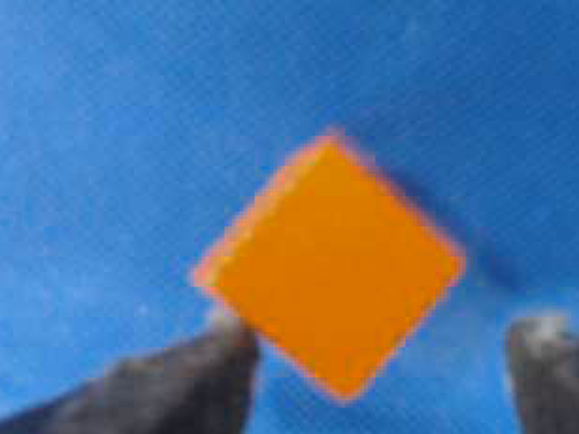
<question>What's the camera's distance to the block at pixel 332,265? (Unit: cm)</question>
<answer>15.5 cm</answer>
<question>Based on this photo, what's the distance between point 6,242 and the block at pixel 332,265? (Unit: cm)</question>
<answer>5.6 cm</answer>
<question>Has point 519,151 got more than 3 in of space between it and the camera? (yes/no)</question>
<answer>yes</answer>
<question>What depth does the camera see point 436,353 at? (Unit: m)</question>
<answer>0.188 m</answer>
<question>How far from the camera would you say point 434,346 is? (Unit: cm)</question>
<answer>18.8 cm</answer>
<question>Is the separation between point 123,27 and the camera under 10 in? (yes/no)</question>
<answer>yes</answer>
